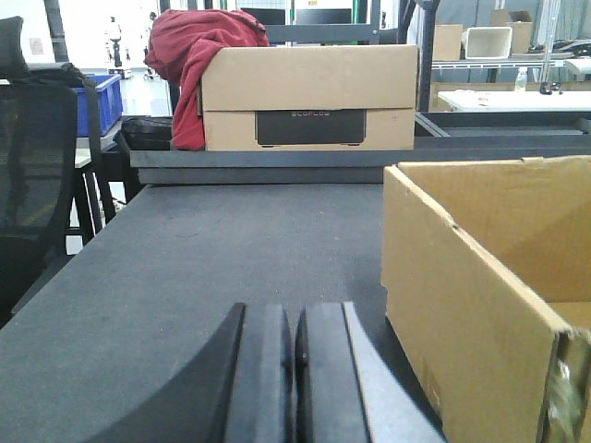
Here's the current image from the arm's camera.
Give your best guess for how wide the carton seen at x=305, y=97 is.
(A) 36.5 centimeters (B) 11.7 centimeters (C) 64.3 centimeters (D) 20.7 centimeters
D
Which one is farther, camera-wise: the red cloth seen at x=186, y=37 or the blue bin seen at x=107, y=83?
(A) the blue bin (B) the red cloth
A
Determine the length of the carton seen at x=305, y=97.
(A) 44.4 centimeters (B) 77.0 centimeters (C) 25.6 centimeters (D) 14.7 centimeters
A
